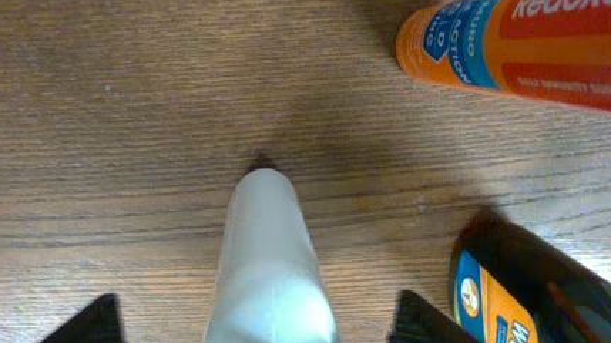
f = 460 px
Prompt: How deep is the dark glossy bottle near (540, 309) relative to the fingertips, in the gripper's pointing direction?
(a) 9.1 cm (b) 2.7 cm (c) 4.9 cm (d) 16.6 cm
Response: (b)

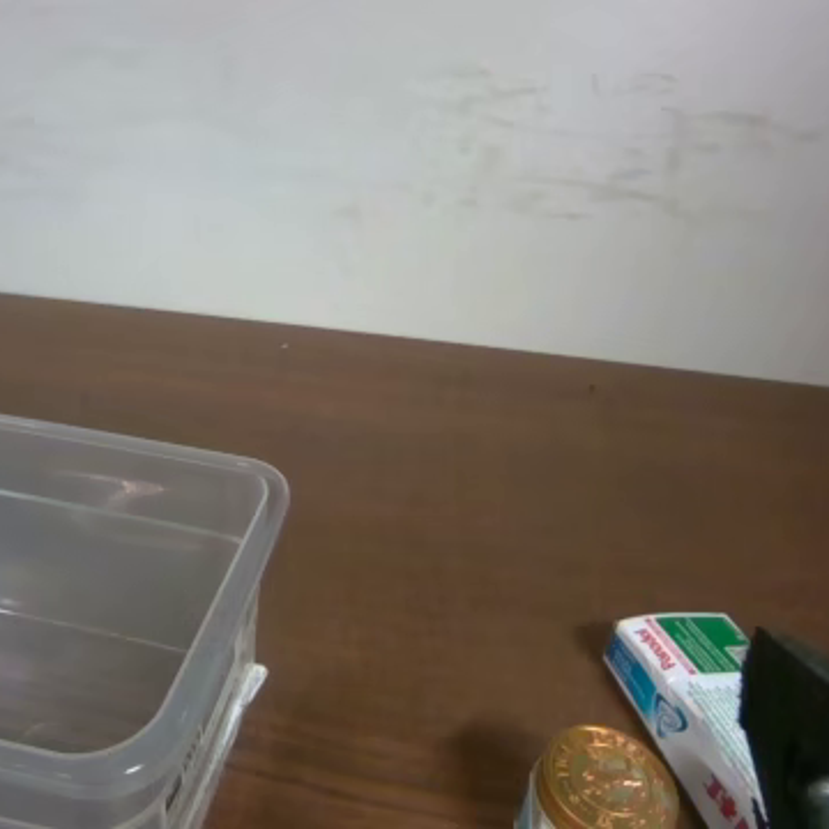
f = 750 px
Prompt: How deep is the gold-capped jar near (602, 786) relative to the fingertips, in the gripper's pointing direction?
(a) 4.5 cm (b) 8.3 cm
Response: (b)

